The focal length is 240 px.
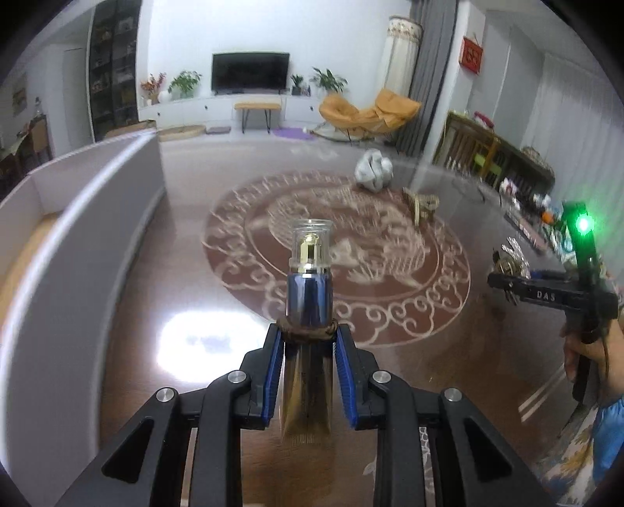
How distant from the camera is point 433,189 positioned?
0.48 meters

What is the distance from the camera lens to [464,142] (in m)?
1.66

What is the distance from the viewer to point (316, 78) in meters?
2.15

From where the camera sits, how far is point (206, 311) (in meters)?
0.20

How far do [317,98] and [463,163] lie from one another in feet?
5.83

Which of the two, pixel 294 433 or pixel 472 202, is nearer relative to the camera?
pixel 294 433

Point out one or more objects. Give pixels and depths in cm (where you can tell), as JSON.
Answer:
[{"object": "cosmetic tube", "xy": [310, 296], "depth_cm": 11.4}, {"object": "brown hair tie", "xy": [305, 330]}, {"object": "white box", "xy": [78, 233]}]

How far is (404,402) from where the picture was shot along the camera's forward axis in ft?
0.21

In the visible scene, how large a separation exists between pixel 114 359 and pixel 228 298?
0.13 m

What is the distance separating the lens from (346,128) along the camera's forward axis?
5.655 feet

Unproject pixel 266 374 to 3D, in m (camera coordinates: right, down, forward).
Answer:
(-0.015, 0.039, 0.080)

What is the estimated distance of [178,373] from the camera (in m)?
0.16

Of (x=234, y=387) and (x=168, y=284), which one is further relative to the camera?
(x=168, y=284)

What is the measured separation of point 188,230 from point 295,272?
0.723 ft

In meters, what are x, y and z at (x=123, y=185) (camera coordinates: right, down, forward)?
(-0.201, -0.090, 0.194)

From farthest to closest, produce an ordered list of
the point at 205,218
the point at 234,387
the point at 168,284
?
the point at 205,218 > the point at 168,284 > the point at 234,387

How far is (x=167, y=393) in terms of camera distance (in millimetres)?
64

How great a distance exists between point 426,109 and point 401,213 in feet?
8.06
